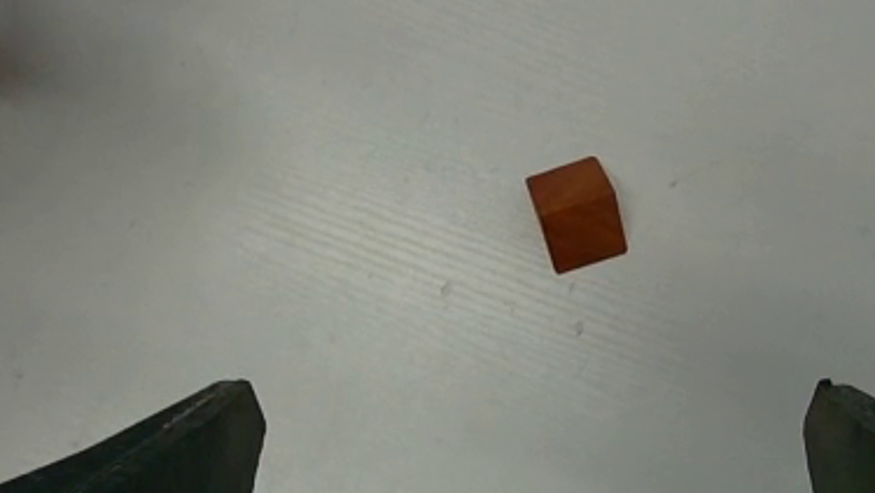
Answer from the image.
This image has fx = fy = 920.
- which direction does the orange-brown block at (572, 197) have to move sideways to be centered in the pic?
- left
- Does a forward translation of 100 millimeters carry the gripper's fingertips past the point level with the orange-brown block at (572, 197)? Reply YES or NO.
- NO
